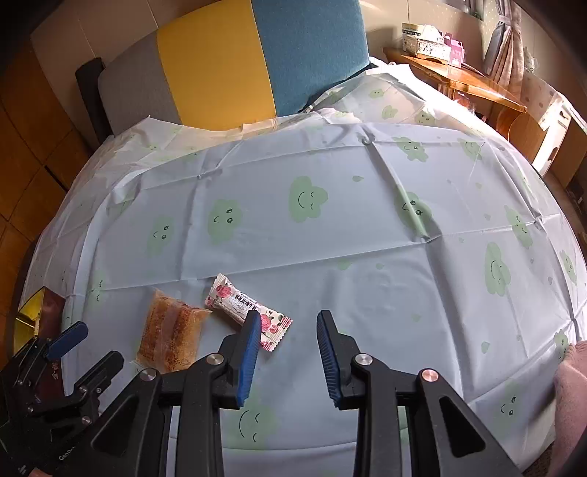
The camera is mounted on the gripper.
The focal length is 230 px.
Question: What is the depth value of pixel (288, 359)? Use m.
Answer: I'd say 0.173m.

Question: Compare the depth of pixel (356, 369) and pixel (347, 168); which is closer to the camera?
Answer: That's pixel (356, 369).

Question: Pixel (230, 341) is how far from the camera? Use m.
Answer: Looks like 0.091m.

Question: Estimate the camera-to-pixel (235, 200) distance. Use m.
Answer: Pixel (235, 200) sits about 0.269m away.

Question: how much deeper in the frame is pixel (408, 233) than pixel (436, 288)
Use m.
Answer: Around 0.032m, I think.

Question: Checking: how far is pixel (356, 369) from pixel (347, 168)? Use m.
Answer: roughly 0.253m

